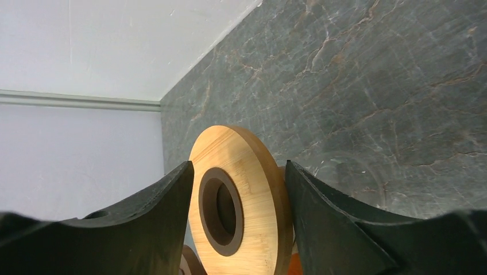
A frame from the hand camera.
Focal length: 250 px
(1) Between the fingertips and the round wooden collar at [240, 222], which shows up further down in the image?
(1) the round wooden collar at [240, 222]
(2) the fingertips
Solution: (1) the round wooden collar at [240, 222]
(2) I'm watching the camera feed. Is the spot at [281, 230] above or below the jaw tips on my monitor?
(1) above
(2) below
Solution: (2) below
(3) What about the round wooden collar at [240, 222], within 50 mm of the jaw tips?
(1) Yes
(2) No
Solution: (1) Yes
